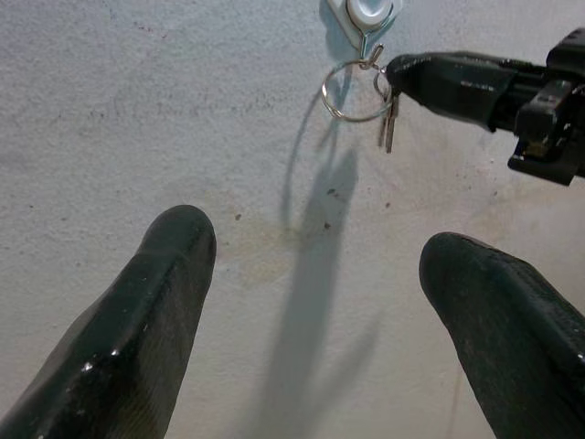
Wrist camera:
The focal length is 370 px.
Q1. distance camera the small key at 388,123
Use a full sentence.
A1. From the viewpoint of this photo, the small key at 388,123 is 24.9 cm away.

Q2. At what distance from the camera does point 498,32 appear? Use a full sentence.
A2. The depth of point 498,32 is 26.1 cm.

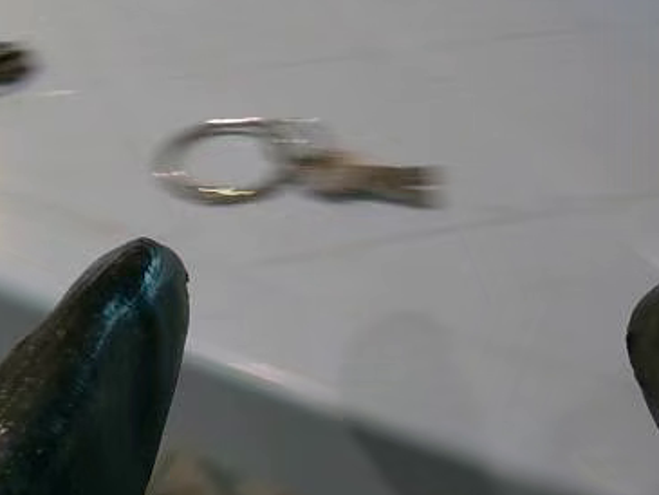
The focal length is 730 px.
Q3. distance camera point 342,364
Use a full sentence.
A3. From the viewpoint of this photo, point 342,364 is 16.7 cm away.

Q4. At what distance from the camera does point 277,270 appear? Use a full sentence.
A4. The depth of point 277,270 is 19.0 cm.

